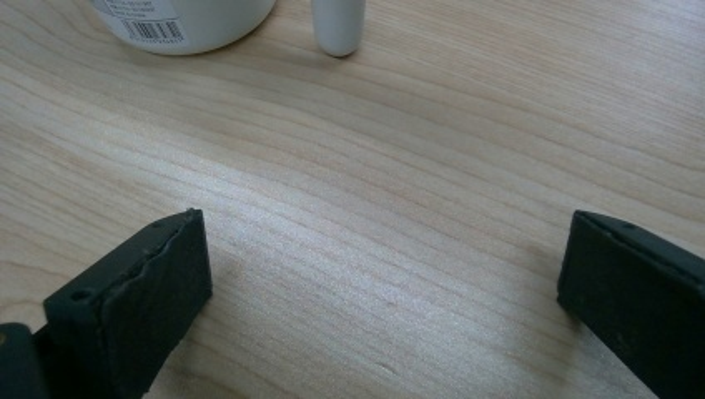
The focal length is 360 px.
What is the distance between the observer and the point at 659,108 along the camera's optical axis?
0.401 ft

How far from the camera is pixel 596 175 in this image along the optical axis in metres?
0.110

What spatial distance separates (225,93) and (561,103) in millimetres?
116

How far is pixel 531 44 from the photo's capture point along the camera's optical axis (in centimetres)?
13.7

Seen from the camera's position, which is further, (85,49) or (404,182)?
(85,49)

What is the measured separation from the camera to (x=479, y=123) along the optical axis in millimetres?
120

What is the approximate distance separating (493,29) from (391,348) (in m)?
0.124

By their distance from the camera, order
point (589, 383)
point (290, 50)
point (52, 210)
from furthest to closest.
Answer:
1. point (290, 50)
2. point (52, 210)
3. point (589, 383)

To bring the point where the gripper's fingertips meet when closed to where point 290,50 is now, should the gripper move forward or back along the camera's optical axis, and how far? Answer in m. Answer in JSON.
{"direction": "forward", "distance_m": 0.023}

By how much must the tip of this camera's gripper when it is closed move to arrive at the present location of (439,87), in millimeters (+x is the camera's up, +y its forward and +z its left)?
(46, 15, -22)

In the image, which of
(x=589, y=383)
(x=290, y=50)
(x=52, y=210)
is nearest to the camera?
(x=589, y=383)

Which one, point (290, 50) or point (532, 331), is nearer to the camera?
point (532, 331)

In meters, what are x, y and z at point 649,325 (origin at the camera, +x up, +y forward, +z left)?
(-0.022, 0.063, -0.053)

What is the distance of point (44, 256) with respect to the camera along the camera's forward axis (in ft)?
0.324

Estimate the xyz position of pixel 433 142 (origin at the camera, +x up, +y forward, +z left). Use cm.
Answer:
(1.8, 11.6, -2.6)

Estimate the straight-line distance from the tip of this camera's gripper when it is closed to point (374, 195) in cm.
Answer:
0.9

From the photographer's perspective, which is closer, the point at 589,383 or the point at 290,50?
the point at 589,383

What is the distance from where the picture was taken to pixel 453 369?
0.283 feet

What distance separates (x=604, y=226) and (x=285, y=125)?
9.2cm

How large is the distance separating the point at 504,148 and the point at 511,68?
0.119 feet

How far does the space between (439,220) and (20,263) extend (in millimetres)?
116

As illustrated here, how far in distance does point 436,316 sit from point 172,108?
107 mm

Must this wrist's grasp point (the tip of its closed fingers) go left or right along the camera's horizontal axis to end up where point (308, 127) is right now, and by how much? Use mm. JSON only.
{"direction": "left", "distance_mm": 23}

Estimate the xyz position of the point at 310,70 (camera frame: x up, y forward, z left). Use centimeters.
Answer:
(4.7, 13.1, 1.5)

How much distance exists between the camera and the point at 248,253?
0.099 meters

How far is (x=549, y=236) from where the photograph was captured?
10.2cm

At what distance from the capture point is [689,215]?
0.104 m
